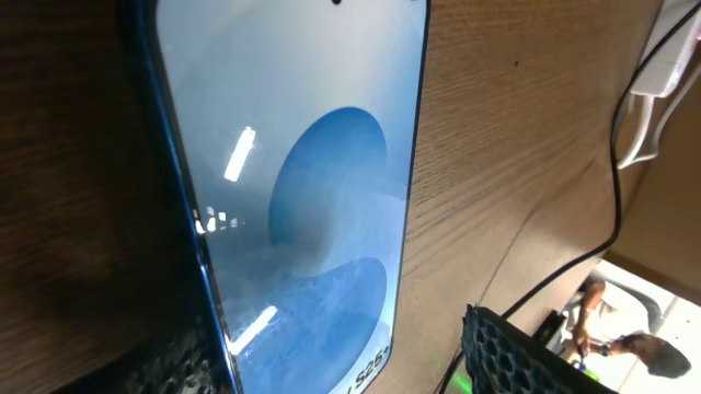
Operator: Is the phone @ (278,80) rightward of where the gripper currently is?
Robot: no
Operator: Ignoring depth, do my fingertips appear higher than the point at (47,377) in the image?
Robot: yes
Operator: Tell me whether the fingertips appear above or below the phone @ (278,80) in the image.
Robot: below
